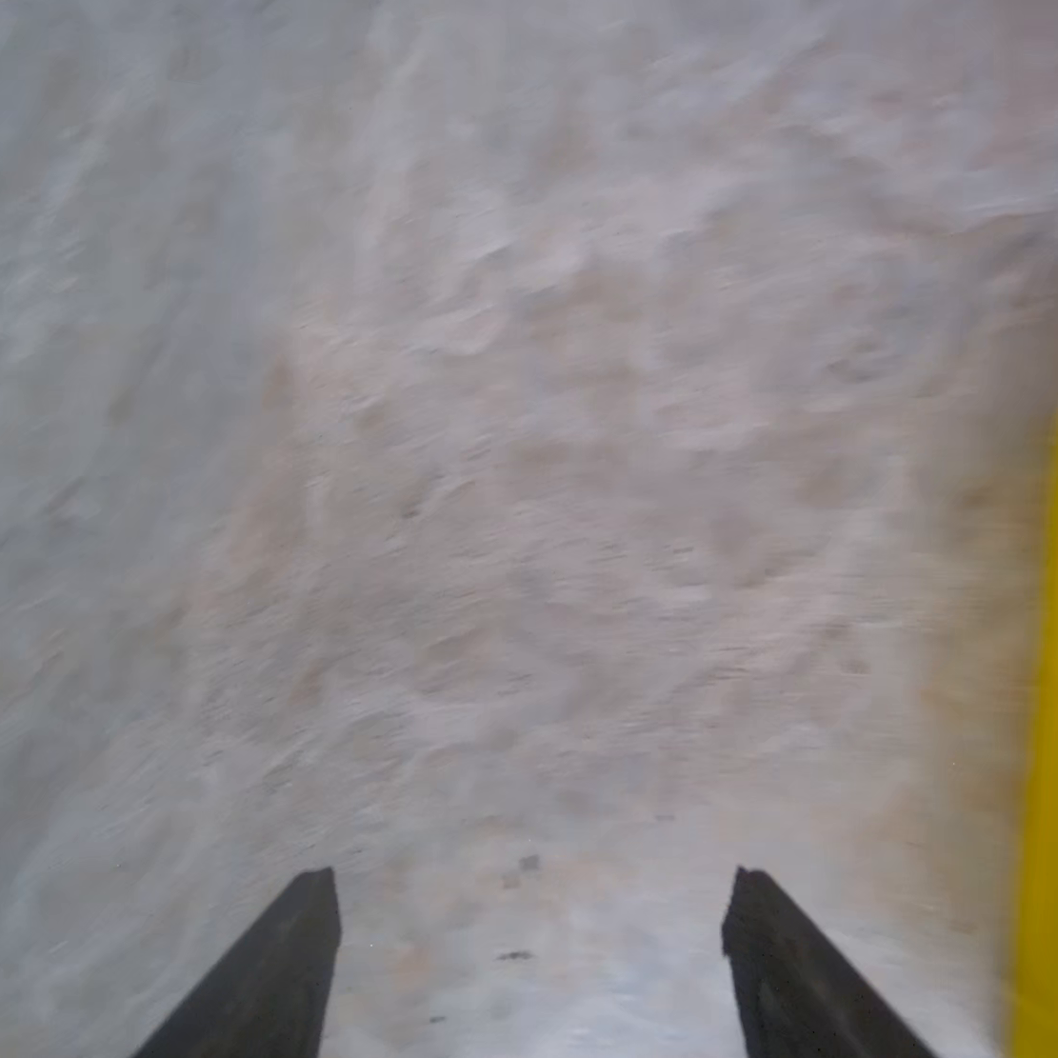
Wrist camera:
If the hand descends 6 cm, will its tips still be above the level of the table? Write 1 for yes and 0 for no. 1.
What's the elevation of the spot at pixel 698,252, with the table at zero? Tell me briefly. Its height is 0.0 cm.
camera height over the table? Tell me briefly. The camera is at 24.2 cm.
